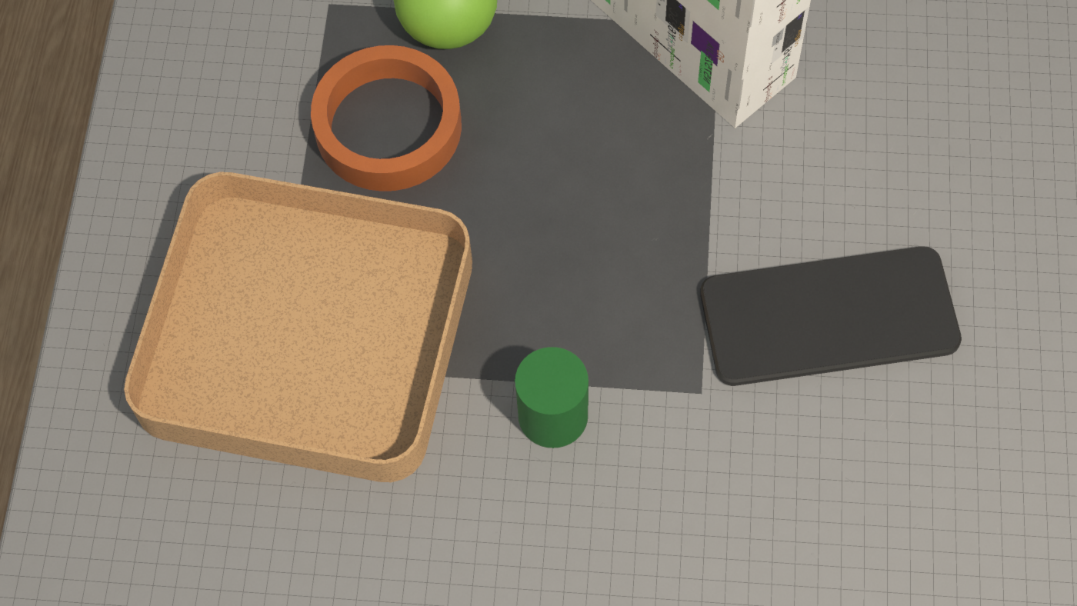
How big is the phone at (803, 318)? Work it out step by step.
Actual size ≈ 15.4 cm
Opposite edges: (708, 332), (951, 298)
Size in pixels = √((951 - 708)² + (332 - 298)²) = 245 px
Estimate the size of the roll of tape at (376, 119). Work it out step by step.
Actual size ≈ 9.6 cm
Opposite edges: (314, 131), (459, 105)
Size in pixels = √((459 - 314)² + (131 - 105)²) = 147 px
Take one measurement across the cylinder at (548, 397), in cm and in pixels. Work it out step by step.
Actual size ≈ 4.2 cm
Opposite edges: (516, 397), (588, 397)
Size in pixels = 588 - 516 = 72 px
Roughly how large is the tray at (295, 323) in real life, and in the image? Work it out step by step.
Actual size ≈ 18.9 cm
Opposite edges: (153, 296), (450, 353)
Size in pixels = √((450 - 153)² + (353 - 296)²) = 302 px
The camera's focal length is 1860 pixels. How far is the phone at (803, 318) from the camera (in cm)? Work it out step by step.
Distance from the camera = focal length × actual size / size in pixels = 1860 × 15.4 / 245 = 116.9 cm
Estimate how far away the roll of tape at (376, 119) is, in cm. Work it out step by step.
Distance from the camera = focal length × actual size / size in pixels = 1860 × 9.6 / 147 = 121.5 cm
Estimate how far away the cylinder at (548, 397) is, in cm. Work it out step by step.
Distance from the camera = focal length × actual size / size in pixels = 1860 × 4.2 / 72 = 108.5 cm
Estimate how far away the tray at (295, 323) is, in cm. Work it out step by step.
Distance from the camera = focal length × actual size / size in pixels = 1860 × 18.9 / 302 = 116.4 cm
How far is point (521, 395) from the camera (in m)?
1.087
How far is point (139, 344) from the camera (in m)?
1.131
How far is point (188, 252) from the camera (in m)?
1.190
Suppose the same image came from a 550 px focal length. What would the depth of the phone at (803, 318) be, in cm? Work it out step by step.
Distance from the camera = focal length × actual size / size in pixels = 550 × 15.4 / 245 = 34.6 cm
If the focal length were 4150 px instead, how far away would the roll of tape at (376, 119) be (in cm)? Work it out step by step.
Distance from the camera = focal length × actual size / size in pixels = 4150 × 9.6 / 147 = 271.0 cm
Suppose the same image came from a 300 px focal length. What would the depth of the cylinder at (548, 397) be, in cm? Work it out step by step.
Distance from the camera = focal length × actual size / size in pixels = 300 × 4.2 / 72 = 17.5 cm
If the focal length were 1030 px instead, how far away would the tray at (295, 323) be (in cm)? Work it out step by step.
Distance from the camera = focal length × actual size / size in pixels = 1030 × 18.9 / 302 = 64.5 cm
